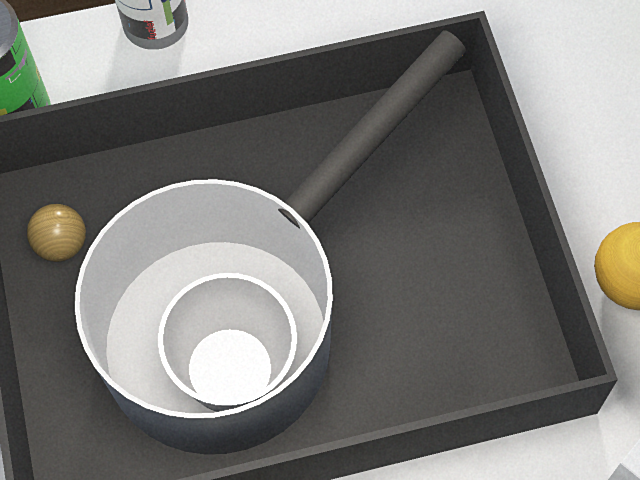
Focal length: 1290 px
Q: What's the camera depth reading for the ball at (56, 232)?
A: 93.0 cm
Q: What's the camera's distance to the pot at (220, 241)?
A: 96.4 cm
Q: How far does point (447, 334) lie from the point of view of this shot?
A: 93.5 cm
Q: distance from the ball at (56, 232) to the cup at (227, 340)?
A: 14.7 cm
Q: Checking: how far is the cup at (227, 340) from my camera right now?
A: 91.6 cm
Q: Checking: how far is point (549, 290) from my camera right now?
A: 94.4 cm
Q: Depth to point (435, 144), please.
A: 100.1 cm
